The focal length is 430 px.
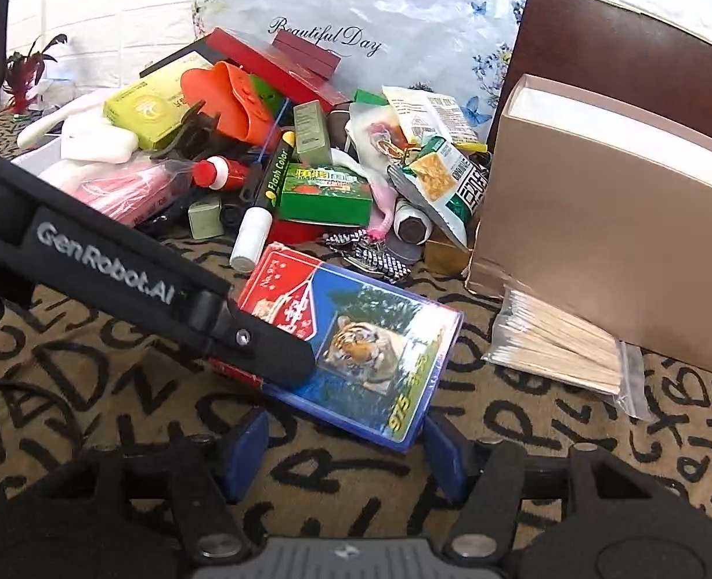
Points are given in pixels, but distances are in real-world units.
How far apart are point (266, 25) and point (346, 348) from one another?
532mm

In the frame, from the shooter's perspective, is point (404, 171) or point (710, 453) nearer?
point (710, 453)

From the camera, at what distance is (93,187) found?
0.258m

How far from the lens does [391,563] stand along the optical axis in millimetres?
51

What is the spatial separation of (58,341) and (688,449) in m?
0.330

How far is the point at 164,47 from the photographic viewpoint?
59.9 centimetres

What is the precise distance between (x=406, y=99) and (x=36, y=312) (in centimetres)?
31.9

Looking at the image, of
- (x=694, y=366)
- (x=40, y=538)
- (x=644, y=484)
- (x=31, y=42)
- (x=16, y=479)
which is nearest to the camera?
(x=40, y=538)

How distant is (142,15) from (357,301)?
74.3cm

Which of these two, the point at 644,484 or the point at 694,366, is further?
the point at 694,366

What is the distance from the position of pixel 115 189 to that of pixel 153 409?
0.550ft

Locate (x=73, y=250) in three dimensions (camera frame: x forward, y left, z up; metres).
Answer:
(0.079, 0.061, 0.009)

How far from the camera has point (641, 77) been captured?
348 mm

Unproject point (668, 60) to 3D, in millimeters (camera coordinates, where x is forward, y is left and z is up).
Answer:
(323, -332, 252)

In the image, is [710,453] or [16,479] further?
[710,453]

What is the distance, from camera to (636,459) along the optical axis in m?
0.159

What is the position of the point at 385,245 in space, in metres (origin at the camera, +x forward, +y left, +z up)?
(0.278, -0.019, 0.028)

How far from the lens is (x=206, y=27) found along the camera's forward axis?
1.746 ft

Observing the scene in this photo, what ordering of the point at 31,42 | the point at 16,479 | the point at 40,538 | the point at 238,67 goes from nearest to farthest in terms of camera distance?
the point at 40,538 < the point at 16,479 < the point at 238,67 < the point at 31,42

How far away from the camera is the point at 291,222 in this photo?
0.924 feet

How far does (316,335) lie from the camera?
6.63 inches

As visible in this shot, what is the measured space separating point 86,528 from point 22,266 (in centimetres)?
5.4

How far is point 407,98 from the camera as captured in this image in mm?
346
